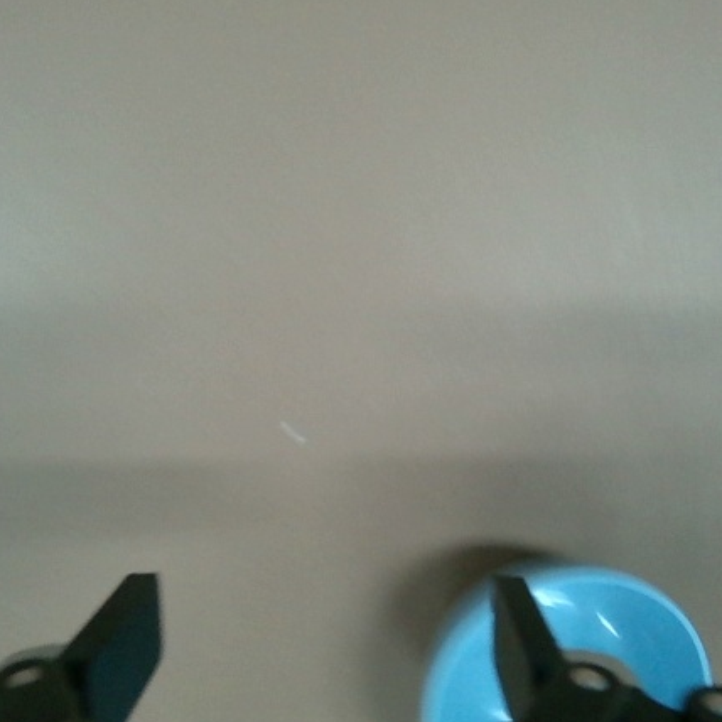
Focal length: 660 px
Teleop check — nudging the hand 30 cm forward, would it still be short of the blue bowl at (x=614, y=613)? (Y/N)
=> N
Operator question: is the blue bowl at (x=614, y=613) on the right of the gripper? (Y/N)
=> Y
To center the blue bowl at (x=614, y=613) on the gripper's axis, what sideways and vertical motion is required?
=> right 13.2 cm and down 6.8 cm
